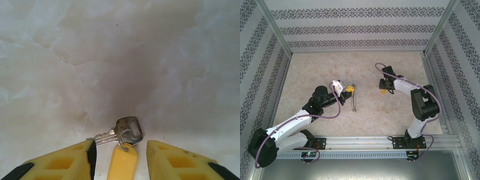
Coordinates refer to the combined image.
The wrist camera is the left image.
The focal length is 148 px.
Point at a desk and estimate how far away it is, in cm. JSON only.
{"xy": [112, 56], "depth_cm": 12.8}
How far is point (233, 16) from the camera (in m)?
0.118
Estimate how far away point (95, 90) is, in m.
0.129
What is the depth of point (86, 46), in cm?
13.0
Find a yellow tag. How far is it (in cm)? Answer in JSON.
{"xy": [122, 163], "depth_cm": 12.1}
